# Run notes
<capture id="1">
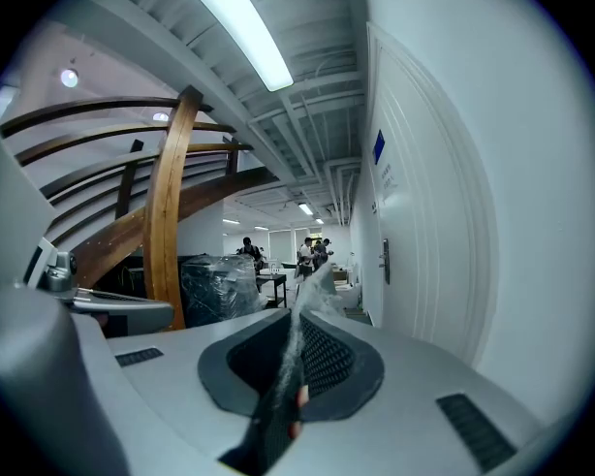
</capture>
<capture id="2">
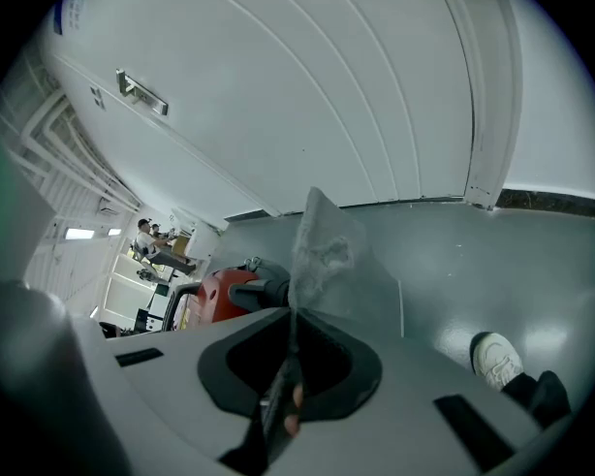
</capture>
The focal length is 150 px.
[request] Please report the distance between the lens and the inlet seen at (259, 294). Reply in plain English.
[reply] Looking through the camera, the inlet seen at (259, 294) is about 0.5 ft away.
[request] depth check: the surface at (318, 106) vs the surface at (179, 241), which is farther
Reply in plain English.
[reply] Ranking the surface at (318, 106) and the surface at (179, 241) by depth, the farther comes out as the surface at (179, 241).
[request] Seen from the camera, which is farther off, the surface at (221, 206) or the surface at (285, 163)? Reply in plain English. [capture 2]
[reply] Of the surface at (221, 206) and the surface at (285, 163), the more remote from the camera is the surface at (221, 206).
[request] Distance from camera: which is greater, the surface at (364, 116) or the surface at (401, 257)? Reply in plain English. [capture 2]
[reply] Between the surface at (364, 116) and the surface at (401, 257), the object deeper in the scene is the surface at (401, 257).
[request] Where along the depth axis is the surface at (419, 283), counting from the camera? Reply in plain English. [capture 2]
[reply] Relative to the camera, the surface at (419, 283) sits at a depth of 1.2 ft.
